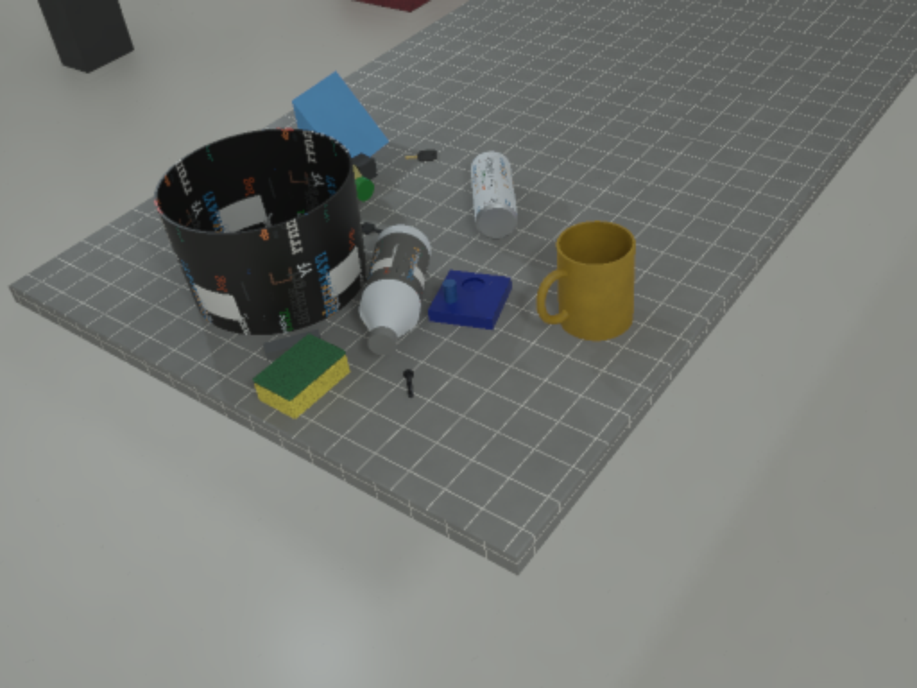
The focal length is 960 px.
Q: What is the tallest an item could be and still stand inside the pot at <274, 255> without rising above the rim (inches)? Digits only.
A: 5
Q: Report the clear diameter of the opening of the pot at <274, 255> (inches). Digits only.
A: 9
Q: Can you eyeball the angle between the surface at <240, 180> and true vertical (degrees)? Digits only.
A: 3
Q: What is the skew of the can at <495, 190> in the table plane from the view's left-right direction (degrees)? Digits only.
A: 88
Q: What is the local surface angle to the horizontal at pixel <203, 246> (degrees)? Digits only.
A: 88
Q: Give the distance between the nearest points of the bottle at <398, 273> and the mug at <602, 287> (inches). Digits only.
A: 5
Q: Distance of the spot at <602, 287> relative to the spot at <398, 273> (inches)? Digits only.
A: 9
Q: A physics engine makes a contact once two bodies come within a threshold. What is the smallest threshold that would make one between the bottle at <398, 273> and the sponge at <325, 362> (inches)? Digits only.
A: 1
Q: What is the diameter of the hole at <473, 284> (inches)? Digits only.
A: 1
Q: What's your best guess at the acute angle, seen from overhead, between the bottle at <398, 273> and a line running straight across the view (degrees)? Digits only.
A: 85
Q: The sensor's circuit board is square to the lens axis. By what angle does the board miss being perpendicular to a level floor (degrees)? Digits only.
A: 41
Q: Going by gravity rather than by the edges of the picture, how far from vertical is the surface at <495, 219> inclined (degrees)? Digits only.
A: 0
